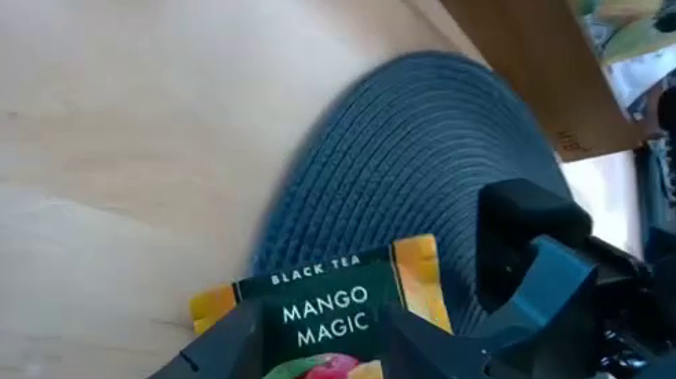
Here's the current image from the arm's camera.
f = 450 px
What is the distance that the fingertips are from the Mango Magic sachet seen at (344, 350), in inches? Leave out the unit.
0.4
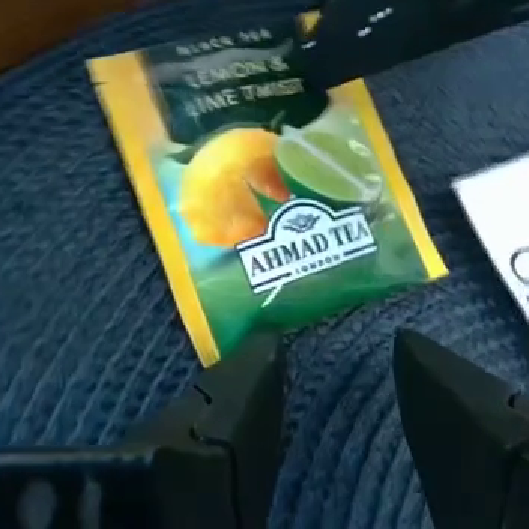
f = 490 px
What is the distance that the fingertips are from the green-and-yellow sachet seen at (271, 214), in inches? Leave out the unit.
1.4
